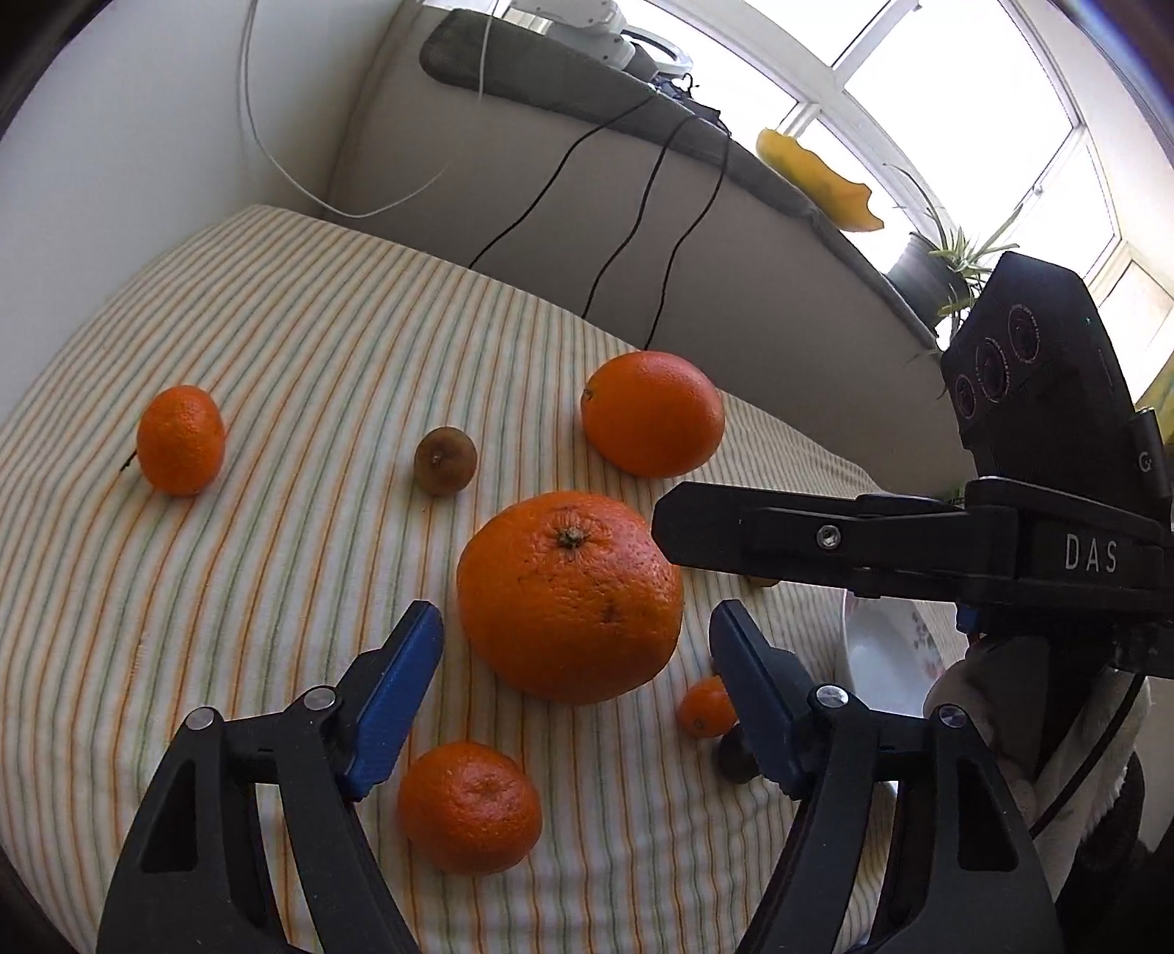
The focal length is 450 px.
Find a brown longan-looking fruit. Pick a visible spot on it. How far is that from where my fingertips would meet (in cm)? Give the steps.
Where the fingertips would meet: at (577, 605), depth ≈ 13.1 cm
Brown longan-looking fruit: at (444, 460), depth ≈ 15.9 cm
Ahead = object depth - fingertip depth = 15.9 - 13.1 = 2.8 cm
Right of the fingertips ≈ -4.9 cm
Down from the fingertips ≈ -4.5 cm
Distance = √(ahead² + right² + down²) = √(2.8² + (-4.9)² + (-4.5)²) = 7.2 cm
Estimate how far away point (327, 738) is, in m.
0.062
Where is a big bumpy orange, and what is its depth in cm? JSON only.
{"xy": [567, 595], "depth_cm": 11.5}
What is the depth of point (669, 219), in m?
0.382
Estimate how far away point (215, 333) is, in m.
0.149
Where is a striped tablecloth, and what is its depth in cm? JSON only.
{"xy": [293, 380], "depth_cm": 16.2}
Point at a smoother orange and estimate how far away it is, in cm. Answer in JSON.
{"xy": [652, 413], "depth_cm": 20.1}
